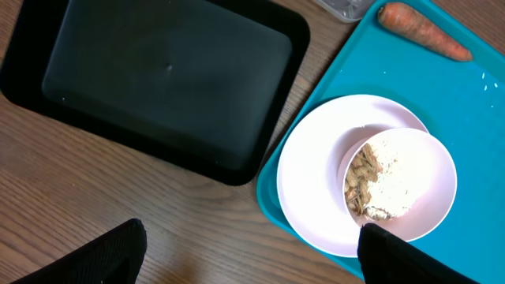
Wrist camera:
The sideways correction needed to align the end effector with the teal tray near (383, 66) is 15.1 cm to the right.
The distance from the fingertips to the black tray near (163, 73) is 24.3 cm.
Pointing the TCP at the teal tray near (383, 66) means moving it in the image up.
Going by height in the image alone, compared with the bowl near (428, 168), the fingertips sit lower.
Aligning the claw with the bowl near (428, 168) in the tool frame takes 19.7 cm to the right and 7.9 cm down.
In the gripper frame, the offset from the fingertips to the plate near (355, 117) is 11.7 cm to the right, 3.0 cm down and 20.4 cm forward.
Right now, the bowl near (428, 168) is 27.4 cm from the gripper tips.
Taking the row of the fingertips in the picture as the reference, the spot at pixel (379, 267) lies below it.
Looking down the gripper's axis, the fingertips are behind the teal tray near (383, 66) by 23.5 cm.
